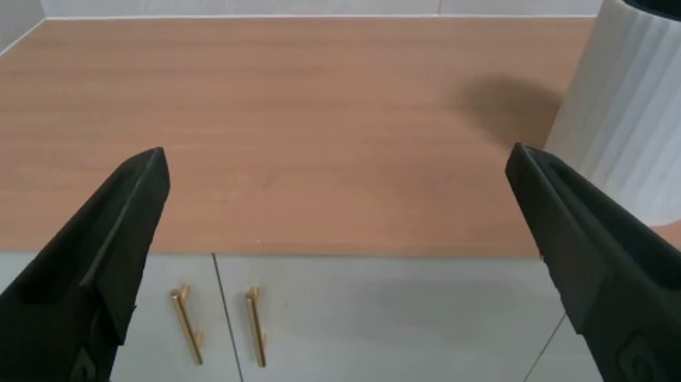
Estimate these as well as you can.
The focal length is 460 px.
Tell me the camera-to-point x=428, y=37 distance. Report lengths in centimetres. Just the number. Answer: 81.1
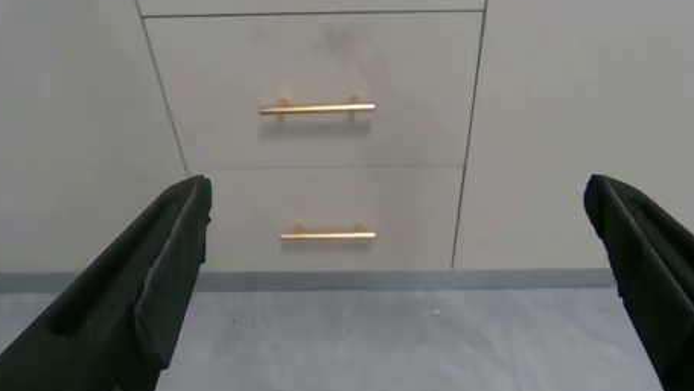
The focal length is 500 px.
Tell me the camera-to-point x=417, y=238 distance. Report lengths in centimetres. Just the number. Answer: 87.1
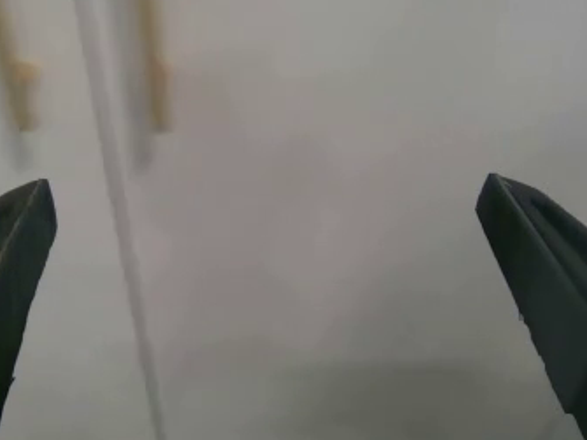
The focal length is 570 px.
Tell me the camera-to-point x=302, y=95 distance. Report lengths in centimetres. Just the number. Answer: 32.3
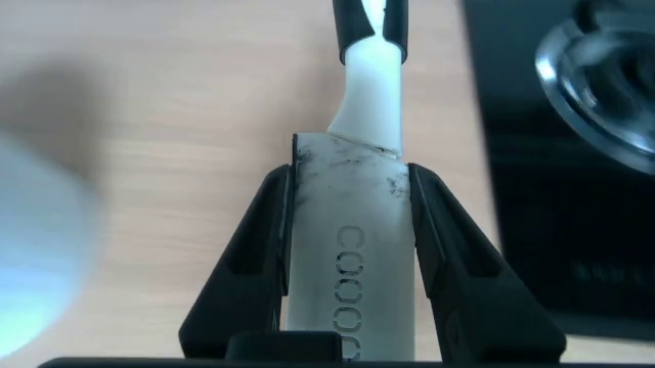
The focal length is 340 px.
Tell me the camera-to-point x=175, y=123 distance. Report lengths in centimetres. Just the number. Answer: 34.2
